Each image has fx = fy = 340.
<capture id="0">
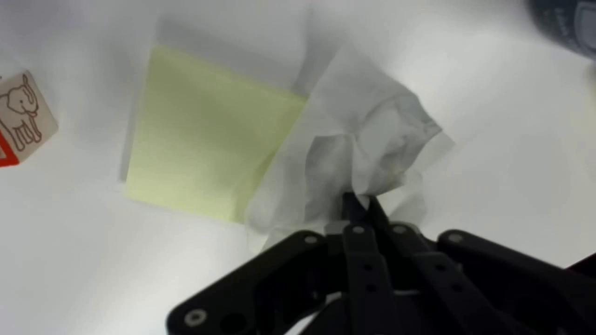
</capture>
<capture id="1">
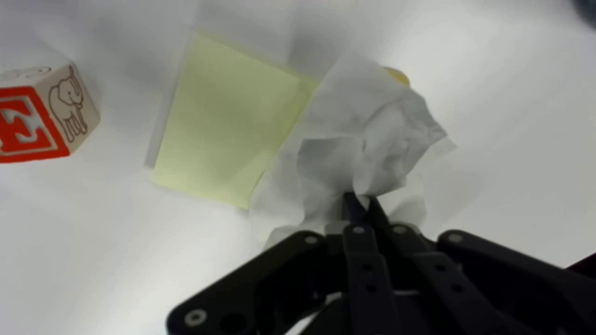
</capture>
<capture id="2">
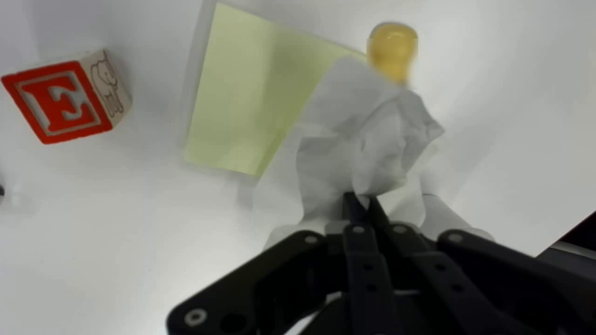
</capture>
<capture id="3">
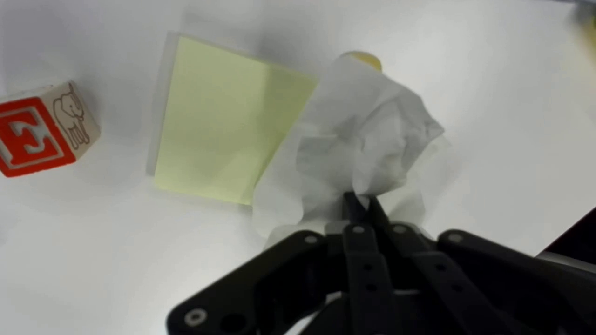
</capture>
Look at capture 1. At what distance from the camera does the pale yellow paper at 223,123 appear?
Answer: about 15.9 centimeters
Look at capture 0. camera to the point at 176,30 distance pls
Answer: about 14.1 centimeters
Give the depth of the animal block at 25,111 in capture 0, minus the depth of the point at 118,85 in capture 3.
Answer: -2.1 centimeters
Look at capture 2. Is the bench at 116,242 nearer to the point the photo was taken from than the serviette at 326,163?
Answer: no
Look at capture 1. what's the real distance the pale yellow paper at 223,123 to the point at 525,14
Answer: about 14.3 centimeters
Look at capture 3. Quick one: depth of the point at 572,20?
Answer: about 18.7 centimeters
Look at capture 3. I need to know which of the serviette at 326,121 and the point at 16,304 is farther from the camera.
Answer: the point at 16,304
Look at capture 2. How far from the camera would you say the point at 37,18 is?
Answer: about 14.5 centimeters
